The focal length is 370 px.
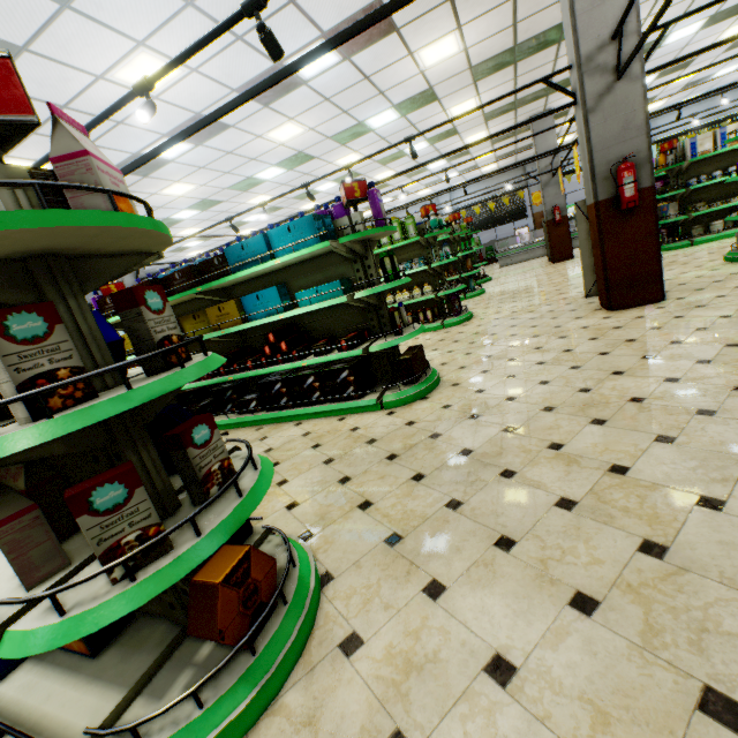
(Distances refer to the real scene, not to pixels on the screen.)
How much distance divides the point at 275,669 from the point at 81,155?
84.1 inches

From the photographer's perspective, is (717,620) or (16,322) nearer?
(16,322)

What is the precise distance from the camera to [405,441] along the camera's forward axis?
333 centimetres

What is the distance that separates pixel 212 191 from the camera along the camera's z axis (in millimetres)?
10766

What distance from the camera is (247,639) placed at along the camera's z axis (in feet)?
4.92

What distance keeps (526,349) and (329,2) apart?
5.30 meters

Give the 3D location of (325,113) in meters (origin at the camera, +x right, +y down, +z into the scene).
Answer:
(-0.94, -5.53, 7.99)

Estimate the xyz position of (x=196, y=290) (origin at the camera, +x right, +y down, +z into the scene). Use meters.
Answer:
(-2.14, -0.98, 4.57)

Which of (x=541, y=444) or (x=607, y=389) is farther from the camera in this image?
(x=607, y=389)

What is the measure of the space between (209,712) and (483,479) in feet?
6.00

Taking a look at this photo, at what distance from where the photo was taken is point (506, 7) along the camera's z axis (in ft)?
20.1

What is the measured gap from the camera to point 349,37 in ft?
7.52

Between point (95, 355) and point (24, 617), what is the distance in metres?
0.90

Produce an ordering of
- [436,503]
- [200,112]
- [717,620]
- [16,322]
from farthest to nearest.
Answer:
[200,112] → [436,503] → [717,620] → [16,322]

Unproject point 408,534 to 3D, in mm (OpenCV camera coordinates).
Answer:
(234, 971, 2166)

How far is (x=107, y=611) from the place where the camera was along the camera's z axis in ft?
3.84

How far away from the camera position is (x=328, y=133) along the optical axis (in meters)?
9.04

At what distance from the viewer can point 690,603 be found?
54.6 inches

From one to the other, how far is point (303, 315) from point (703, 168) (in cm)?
1042

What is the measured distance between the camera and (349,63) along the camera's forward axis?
6426 millimetres

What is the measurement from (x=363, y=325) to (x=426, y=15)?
5175mm

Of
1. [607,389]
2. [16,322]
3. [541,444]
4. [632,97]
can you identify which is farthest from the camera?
[632,97]
